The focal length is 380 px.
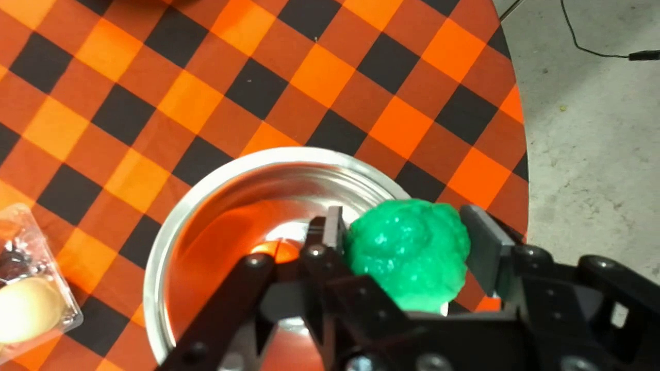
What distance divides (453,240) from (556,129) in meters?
1.18

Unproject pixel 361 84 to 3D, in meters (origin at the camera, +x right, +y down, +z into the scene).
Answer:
(0.026, -0.088, 0.327)

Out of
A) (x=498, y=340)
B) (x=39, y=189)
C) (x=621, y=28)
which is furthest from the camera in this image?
(x=621, y=28)

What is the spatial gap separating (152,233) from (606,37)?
1.34m

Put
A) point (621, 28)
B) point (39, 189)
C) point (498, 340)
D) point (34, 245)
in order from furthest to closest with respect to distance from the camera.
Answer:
1. point (621, 28)
2. point (39, 189)
3. point (34, 245)
4. point (498, 340)

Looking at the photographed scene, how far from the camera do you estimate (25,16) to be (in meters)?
0.32

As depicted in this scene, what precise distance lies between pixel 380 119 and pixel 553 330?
25.9cm

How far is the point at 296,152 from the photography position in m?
0.25

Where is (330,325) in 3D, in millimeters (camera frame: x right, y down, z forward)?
(0, 39, 107)

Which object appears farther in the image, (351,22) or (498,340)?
(351,22)

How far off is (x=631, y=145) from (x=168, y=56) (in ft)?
4.29

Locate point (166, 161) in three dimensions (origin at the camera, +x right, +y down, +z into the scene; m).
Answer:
(-0.140, -0.022, 0.322)

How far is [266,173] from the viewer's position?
26.1 centimetres

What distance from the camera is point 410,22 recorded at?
32.8 centimetres

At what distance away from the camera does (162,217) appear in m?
0.32

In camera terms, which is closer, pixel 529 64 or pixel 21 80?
pixel 21 80

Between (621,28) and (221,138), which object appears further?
(621,28)

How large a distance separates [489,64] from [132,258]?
34.9cm

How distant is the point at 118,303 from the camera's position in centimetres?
32.2

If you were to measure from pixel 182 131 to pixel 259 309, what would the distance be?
25.7 cm

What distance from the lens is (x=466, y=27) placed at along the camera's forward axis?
1.077ft

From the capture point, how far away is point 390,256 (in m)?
0.14

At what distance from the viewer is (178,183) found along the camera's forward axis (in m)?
0.32
